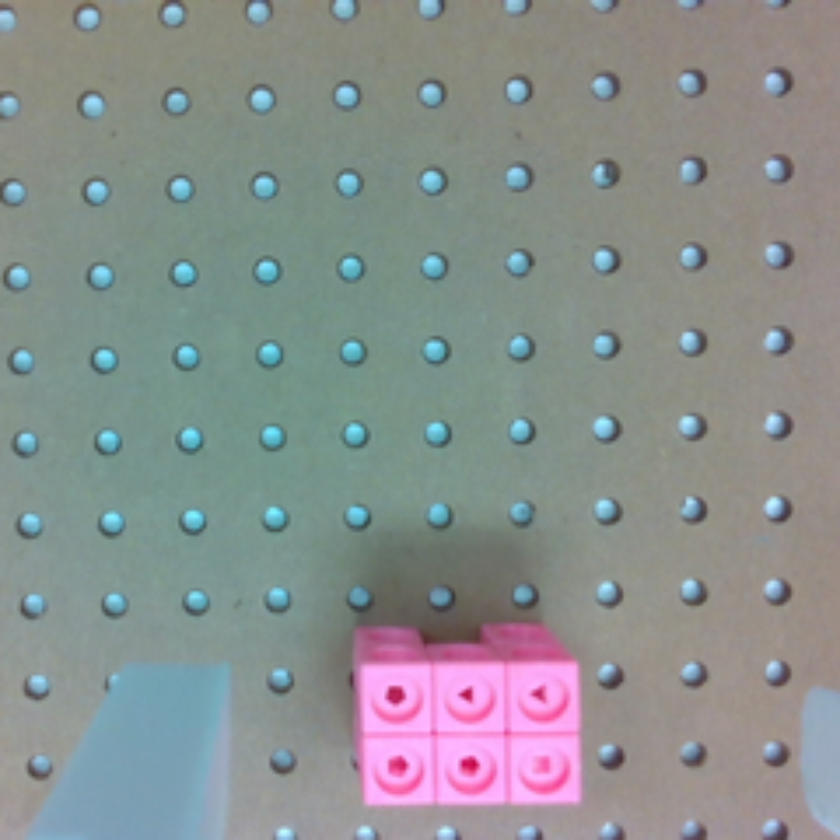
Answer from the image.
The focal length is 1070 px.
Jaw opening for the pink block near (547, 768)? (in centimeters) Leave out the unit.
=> 2
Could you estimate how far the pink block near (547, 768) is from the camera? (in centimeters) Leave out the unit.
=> 29
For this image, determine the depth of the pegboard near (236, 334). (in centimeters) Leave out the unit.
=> 32
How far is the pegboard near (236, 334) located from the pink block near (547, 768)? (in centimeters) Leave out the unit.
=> 15
